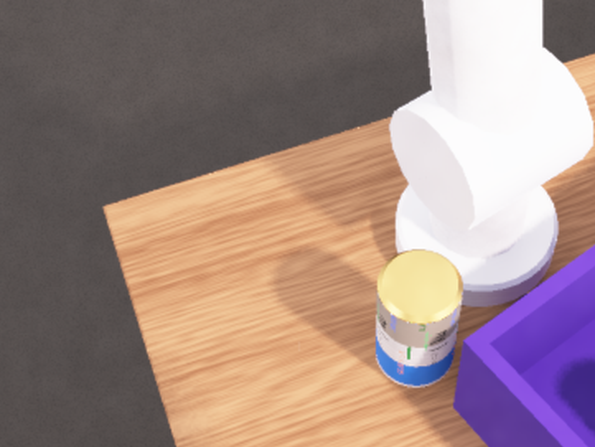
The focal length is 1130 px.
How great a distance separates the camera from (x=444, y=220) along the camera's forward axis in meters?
0.910

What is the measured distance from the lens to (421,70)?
6.858 ft

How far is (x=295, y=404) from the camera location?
37.35 inches

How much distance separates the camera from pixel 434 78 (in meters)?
0.841

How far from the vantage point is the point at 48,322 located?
183.5 cm
